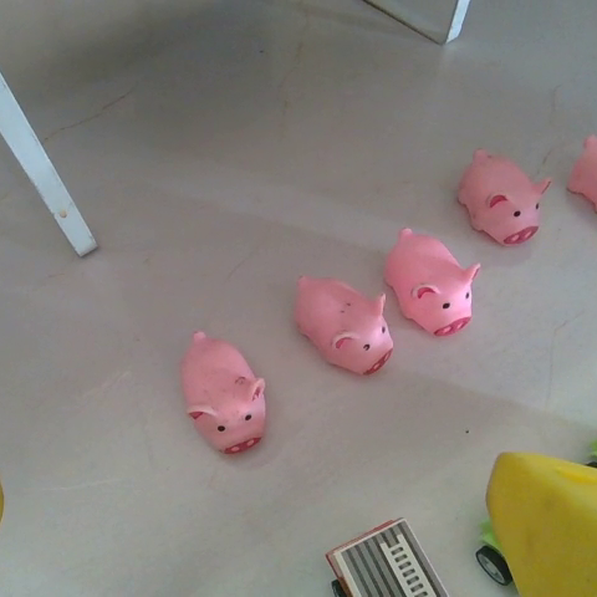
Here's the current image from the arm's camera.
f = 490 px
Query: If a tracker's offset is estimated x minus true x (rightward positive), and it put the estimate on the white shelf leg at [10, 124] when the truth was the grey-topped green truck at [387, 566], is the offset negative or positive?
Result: negative
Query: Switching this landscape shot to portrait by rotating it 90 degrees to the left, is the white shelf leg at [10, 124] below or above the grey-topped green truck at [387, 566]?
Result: below
